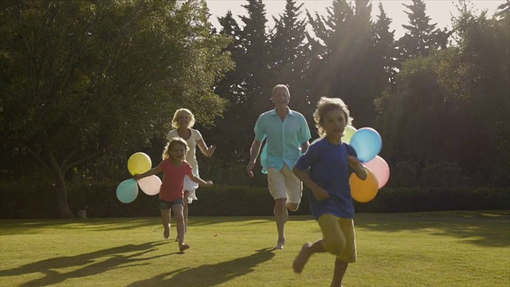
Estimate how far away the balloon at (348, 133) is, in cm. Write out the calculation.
Edge pixels: (352, 126), (343, 142)
True size ~ 21.7 cm
Size in the image = sqrt((352 - 343)**2 + (142 - 126)**2) = 18 px
Focal length ~ 700 px
Depth = focal length * true size / size in the image = 700 * 21.7 / 18 = 843.9 cm
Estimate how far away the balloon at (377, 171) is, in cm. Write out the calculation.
Edge pixels: (371, 159), (386, 182)
True size ~ 31.2 cm
Size in the image = sqrt((386 - 371)**2 + (182 - 159)**2) = 27 px
Depth = focal length * true size / size in the image = 700 * 31.2 / 27 = 808.9 cm
